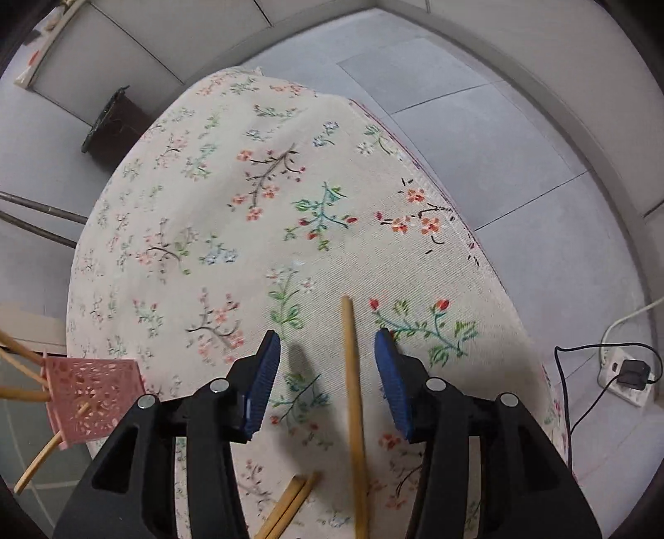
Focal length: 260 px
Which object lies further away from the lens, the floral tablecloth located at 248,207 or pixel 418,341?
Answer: The floral tablecloth located at 248,207.
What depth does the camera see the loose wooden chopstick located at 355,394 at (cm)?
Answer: The camera is 11.8 centimetres from the loose wooden chopstick located at 355,394.
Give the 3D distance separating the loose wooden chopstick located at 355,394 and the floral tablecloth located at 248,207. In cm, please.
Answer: approx 13.2 centimetres
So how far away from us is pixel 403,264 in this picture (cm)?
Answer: 12.2 centimetres.
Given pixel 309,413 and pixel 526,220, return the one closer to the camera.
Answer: Pixel 309,413 sits closer.
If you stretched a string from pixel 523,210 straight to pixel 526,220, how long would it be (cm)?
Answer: 1.8 centimetres
